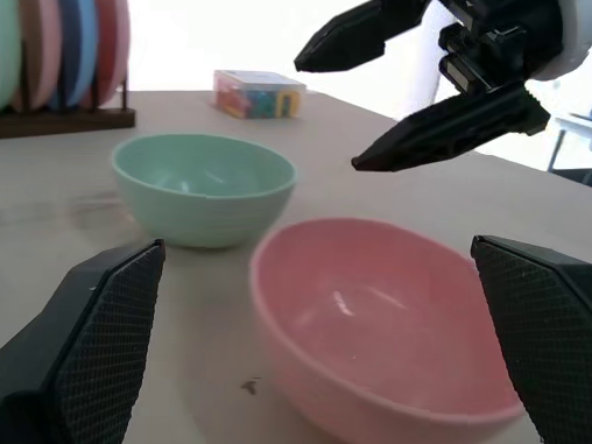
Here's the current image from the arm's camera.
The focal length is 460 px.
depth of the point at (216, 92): 71 cm
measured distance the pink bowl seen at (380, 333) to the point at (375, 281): 3 cm
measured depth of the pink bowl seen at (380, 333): 26 cm
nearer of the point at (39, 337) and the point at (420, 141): the point at (39, 337)
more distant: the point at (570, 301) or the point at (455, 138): the point at (455, 138)
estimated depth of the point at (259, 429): 19 cm
